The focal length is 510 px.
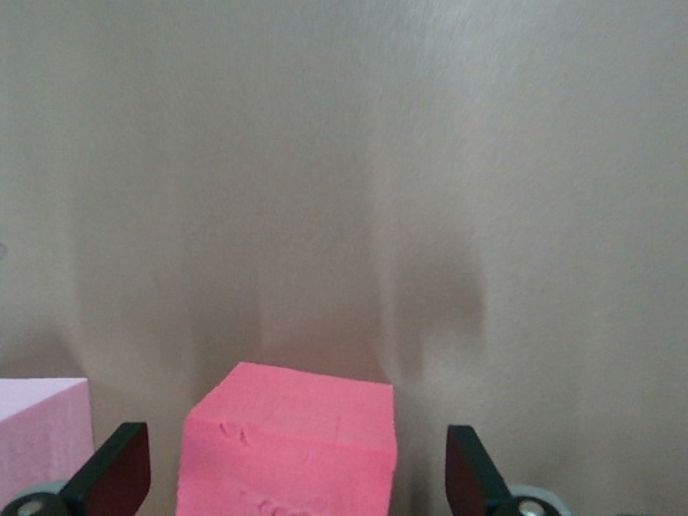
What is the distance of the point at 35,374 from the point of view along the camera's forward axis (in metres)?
0.20

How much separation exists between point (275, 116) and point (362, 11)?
0.166 feet

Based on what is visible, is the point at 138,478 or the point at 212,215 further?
the point at 212,215

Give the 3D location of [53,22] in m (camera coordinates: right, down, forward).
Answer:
(-0.116, -0.094, 0.197)

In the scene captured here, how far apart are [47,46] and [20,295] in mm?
102

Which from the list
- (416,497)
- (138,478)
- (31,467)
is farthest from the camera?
(416,497)

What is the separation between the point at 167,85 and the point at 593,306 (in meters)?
0.18

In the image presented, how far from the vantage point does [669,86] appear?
0.18 m

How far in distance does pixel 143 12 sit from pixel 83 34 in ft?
0.09

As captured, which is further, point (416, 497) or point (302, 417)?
point (416, 497)

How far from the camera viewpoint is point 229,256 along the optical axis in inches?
7.75

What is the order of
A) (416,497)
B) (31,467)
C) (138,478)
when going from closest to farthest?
(138,478), (31,467), (416,497)

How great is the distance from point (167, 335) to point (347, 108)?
0.11 metres

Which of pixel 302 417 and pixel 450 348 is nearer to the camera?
pixel 302 417

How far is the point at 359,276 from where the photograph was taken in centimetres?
19.4

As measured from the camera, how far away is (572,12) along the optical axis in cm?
18.3

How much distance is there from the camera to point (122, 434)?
0.14 m

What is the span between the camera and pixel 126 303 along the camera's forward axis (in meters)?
0.20

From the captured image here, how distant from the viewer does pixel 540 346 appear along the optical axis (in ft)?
0.62

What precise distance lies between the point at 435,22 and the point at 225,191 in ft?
0.33

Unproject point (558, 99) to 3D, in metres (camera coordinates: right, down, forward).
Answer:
(0.078, -0.058, 0.185)

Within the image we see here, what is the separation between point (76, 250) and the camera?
201mm

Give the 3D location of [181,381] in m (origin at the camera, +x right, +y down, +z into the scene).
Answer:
(-0.066, 0.050, 0.201)
